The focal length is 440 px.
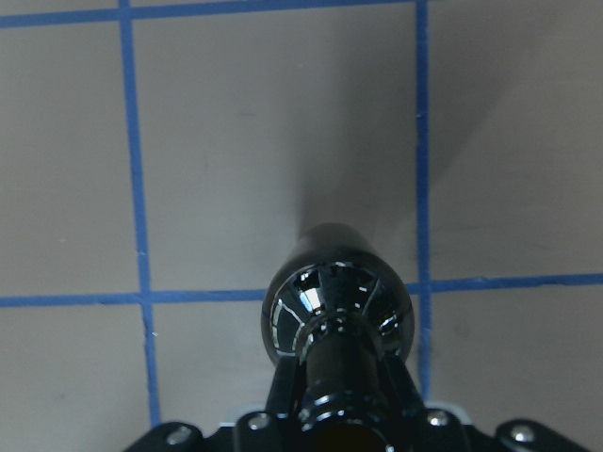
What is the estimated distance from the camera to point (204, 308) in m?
0.382

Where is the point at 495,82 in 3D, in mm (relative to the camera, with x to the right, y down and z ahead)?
(154, -116, 355)

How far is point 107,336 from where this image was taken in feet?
1.270

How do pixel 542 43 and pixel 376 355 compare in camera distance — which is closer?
pixel 376 355

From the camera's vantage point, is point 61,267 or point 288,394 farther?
point 61,267

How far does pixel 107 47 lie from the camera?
1.176 feet

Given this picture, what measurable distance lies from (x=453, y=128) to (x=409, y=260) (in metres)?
0.116

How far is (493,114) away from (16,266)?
0.429 metres

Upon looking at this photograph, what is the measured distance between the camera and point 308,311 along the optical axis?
0.186 meters

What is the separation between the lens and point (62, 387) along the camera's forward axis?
1.292 ft

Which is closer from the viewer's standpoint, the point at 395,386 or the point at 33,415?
the point at 395,386

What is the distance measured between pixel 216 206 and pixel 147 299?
10.3cm

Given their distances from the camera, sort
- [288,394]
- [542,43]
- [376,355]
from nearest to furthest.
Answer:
1. [288,394]
2. [376,355]
3. [542,43]

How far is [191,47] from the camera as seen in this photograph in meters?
0.357

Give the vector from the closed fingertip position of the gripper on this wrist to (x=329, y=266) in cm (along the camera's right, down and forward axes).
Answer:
(-0.1, -4.0, 3.5)

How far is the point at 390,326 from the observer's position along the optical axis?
0.191m

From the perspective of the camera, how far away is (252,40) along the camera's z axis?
35.5cm

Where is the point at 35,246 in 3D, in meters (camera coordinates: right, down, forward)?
(-0.236, 0.018, 0.380)

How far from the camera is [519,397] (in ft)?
1.264

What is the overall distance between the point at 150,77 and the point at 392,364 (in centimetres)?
31.4

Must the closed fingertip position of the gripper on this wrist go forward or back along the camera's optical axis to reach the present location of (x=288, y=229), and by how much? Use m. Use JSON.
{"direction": "forward", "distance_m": 0.212}

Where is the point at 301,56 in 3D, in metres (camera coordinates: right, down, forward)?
(-0.003, -0.138, 0.355)

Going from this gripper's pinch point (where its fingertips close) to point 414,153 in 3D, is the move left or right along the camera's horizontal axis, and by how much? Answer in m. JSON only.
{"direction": "right", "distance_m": 0.078}

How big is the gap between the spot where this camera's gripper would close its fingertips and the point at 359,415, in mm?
48

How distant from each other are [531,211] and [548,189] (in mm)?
22

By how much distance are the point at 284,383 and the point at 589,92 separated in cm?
35.8

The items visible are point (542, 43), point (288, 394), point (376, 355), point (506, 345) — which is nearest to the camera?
point (288, 394)
